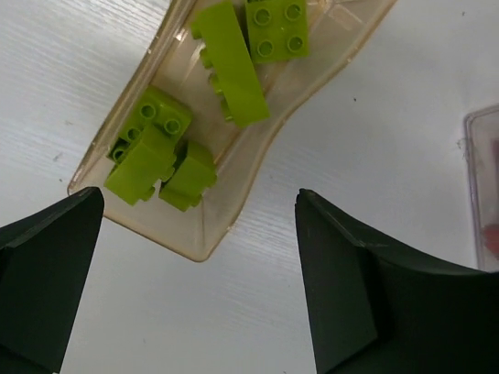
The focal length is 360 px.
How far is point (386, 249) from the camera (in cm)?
8.2
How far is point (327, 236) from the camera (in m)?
0.101
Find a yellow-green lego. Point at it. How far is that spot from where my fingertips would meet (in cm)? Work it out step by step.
Where the fingertips would meet: at (191, 197), depth ≈ 14.9 cm
Yellow-green lego: at (215, 26), depth ≈ 17.8 cm
Forward = object depth - fingertip depth = 17.8 - 14.9 = 2.9 cm
Right of the fingertips ≈ 1.1 cm
Down from the fingertips ≈ -8.2 cm
Straight-line distance = sqrt(forward^2 + right^2 + down^2) = sqrt(2.9^2 + 1.1^2 + (-8.2)^2) = 8.8 cm
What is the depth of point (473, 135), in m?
0.234
